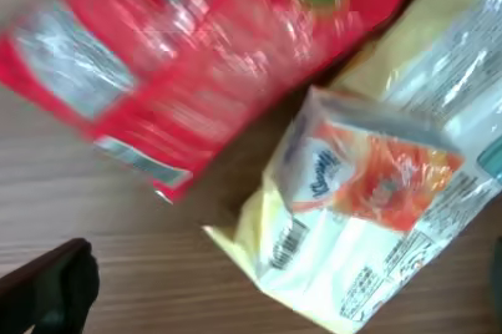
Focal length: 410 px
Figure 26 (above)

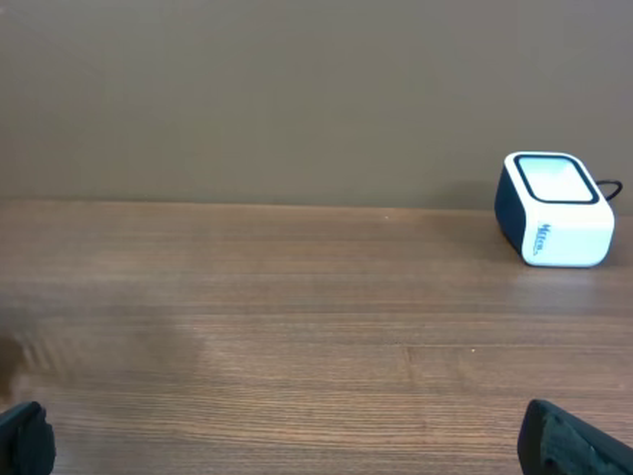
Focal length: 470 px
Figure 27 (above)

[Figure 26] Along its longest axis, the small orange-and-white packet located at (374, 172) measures three inches.
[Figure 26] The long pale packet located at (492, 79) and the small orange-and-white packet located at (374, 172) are three inches apart.
